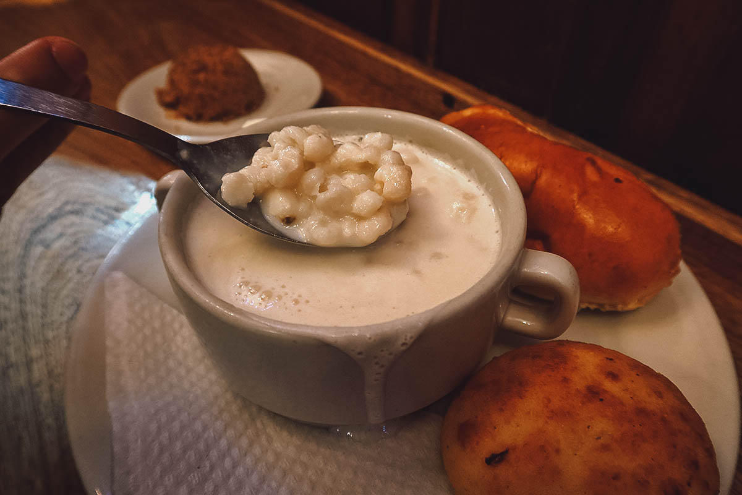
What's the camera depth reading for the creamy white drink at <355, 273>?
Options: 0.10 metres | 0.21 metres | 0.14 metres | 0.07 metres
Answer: 0.21 metres
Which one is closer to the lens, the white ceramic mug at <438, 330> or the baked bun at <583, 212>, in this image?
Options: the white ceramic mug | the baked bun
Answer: the white ceramic mug
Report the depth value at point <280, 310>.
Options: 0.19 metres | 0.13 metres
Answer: 0.19 metres
